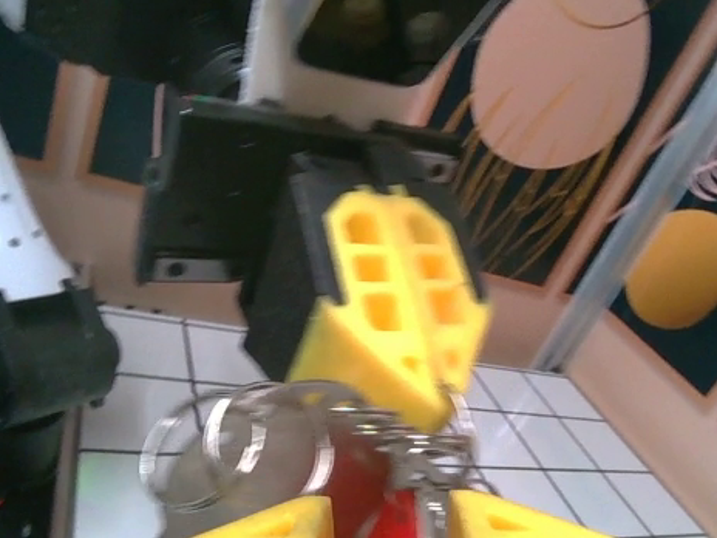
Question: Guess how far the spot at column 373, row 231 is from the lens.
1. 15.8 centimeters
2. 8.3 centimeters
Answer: 1. 15.8 centimeters

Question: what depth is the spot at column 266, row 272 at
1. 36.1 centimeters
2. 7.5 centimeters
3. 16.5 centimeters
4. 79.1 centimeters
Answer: 3. 16.5 centimeters

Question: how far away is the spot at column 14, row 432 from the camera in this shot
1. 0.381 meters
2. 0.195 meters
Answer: 1. 0.381 meters

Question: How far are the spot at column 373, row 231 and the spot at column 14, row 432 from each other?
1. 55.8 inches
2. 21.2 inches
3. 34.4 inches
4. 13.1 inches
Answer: 4. 13.1 inches

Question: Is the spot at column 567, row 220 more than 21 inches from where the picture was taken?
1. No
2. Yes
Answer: 2. Yes

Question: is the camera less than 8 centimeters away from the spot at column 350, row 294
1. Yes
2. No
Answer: 2. No

